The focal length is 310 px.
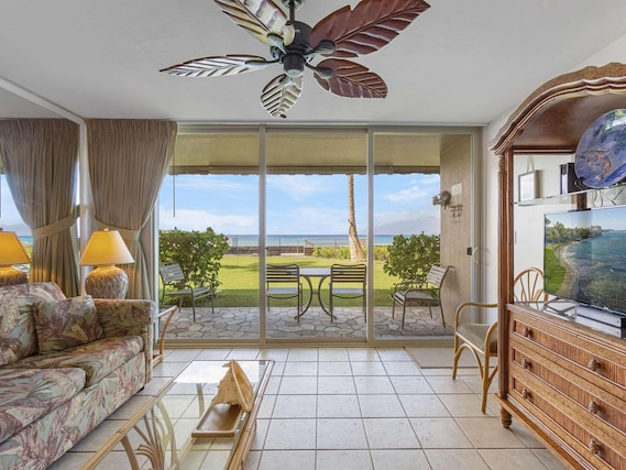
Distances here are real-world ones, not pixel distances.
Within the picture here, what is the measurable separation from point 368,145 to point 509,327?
2.30m

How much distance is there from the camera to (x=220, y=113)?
10.6 ft

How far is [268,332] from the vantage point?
3.80 m

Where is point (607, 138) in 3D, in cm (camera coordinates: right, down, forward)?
(153, -50, 156)

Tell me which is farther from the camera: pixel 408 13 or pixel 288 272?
pixel 288 272

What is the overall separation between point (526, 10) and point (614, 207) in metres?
1.14

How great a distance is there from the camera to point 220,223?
3885 millimetres

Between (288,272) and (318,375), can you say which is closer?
(318,375)

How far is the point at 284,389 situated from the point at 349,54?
7.93 ft

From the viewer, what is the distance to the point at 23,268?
115 inches

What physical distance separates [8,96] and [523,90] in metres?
4.32

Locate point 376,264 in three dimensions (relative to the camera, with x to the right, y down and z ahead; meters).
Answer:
(0.74, 0.34, 3.57)

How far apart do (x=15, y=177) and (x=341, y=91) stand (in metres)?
2.94

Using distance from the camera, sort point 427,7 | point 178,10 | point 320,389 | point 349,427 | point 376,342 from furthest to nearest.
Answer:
1. point 376,342
2. point 320,389
3. point 349,427
4. point 178,10
5. point 427,7

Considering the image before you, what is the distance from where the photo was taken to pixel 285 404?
92.4 inches

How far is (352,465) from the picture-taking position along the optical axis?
1725 mm

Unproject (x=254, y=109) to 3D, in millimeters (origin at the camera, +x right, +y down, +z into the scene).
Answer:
(-566, -1230, 3105)

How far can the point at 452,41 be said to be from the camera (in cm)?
195

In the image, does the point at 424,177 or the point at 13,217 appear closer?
the point at 13,217

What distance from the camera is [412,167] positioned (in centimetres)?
362

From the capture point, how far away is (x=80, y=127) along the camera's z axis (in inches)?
135

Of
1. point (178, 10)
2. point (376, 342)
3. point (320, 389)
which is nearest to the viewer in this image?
point (178, 10)

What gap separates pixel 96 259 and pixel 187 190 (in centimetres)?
122
